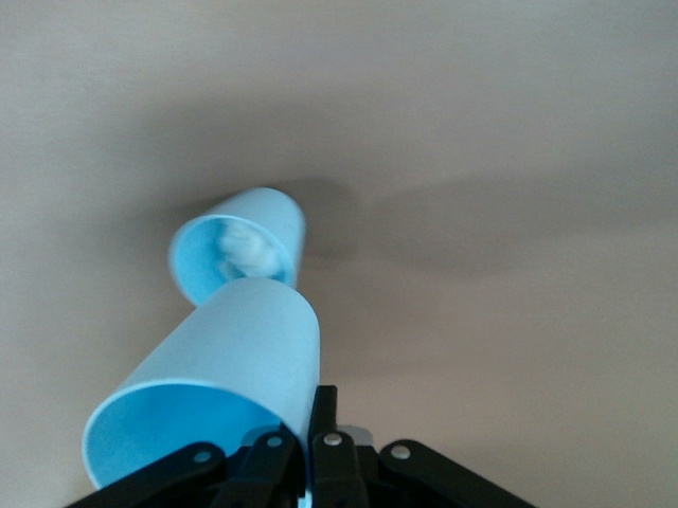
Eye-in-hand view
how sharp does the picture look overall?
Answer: soft and a bit blurry
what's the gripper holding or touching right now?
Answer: a light blue cup
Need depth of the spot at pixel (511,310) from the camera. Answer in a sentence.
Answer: The range from the camera to the spot at pixel (511,310) is 13.0 in.
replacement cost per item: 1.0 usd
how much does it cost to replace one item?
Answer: 1.0 usd
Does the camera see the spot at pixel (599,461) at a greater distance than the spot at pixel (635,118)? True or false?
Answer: true
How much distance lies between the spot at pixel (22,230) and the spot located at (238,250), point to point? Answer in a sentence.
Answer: The spot at pixel (22,230) and the spot located at (238,250) are 9.3 in apart.
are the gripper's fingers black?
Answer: yes, the fingers are black.
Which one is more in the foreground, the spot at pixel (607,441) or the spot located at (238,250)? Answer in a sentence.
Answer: In the depth comparison of the spot at pixel (607,441) and the spot located at (238,250), the closer one is the spot located at (238,250).
